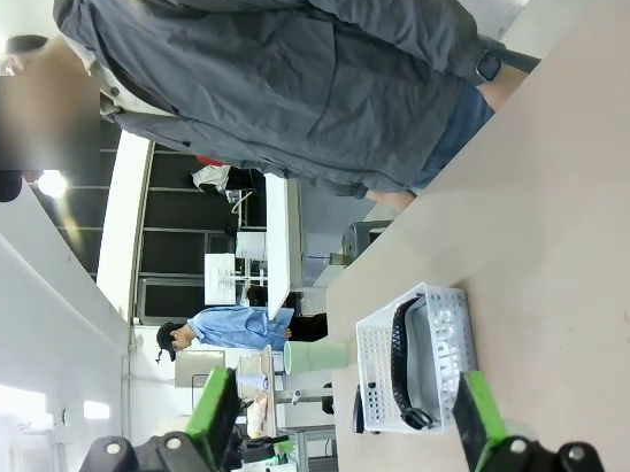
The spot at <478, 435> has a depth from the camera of 101 mm.
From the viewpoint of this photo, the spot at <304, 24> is 536 mm away.
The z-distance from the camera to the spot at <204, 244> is 5515 mm.
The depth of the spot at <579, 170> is 371 mm.
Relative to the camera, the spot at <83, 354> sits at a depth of 3463 mm.
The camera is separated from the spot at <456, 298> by 566 mm.
